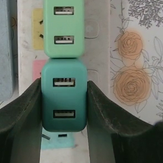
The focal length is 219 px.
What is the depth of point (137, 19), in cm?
21.9
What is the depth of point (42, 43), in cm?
17.9
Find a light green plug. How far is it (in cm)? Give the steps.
Location: (64, 24)
Opposite edges: (43, 25), (84, 25)
Span in pixels = 84 - 43 = 41 px
Actual span: about 2.6 cm
Depth = focal length * actual span / span in pixels = 219 * 2.6 / 41 = 13.9 cm
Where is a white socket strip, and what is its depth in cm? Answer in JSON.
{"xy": [102, 8], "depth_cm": 18.5}
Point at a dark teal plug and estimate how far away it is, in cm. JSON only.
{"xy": [64, 97], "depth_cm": 12.4}
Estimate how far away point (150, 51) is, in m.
0.223
